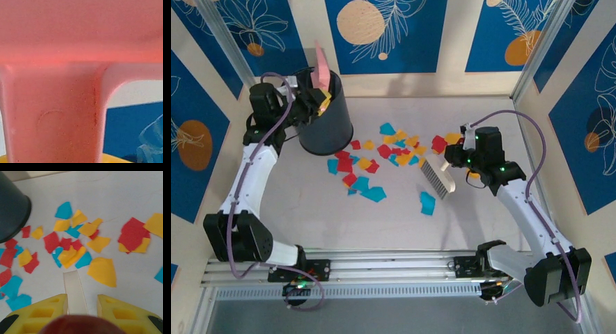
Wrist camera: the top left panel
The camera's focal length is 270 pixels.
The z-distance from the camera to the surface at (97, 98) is 6.5 cm.
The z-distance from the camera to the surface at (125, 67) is 6.4 cm.
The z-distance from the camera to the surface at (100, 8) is 9.5 cm.
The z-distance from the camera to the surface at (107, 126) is 88.9 cm.
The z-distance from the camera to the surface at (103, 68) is 6.5 cm.
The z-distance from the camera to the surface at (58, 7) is 9.4 cm.
